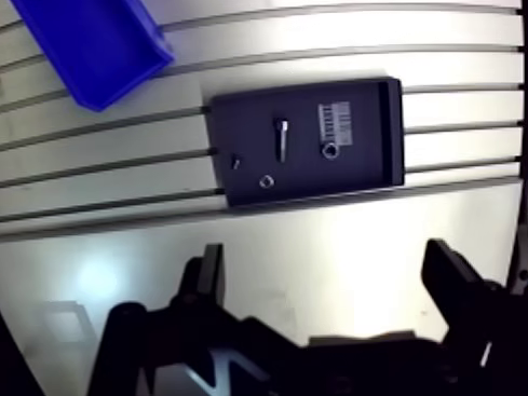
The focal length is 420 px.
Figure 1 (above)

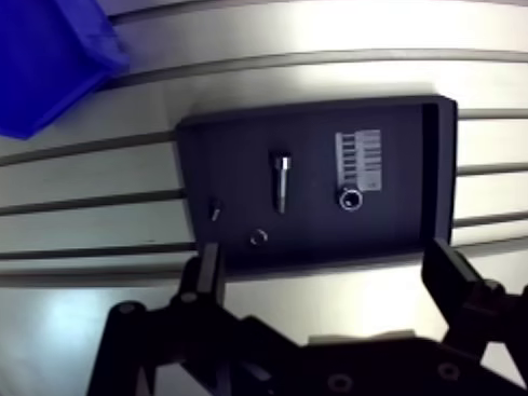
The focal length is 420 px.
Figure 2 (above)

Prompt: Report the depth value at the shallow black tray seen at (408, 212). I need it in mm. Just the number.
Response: 336

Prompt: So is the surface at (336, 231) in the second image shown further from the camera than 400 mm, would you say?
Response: No

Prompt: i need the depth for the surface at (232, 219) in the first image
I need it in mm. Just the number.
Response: 497

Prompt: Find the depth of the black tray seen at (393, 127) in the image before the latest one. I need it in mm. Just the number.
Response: 444

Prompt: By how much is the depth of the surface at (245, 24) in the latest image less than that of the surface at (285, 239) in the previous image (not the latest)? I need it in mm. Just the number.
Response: 222

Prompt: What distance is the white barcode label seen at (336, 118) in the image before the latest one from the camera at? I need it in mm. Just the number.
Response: 461

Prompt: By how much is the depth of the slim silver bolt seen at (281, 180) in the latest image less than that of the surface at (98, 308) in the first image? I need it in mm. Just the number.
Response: 224

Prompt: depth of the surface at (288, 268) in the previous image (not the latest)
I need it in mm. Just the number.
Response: 526

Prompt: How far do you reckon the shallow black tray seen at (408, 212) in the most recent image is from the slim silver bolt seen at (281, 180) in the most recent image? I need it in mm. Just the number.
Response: 114

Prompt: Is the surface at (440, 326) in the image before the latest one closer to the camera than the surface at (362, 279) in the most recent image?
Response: No

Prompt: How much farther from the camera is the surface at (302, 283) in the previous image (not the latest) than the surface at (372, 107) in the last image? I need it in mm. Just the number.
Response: 230

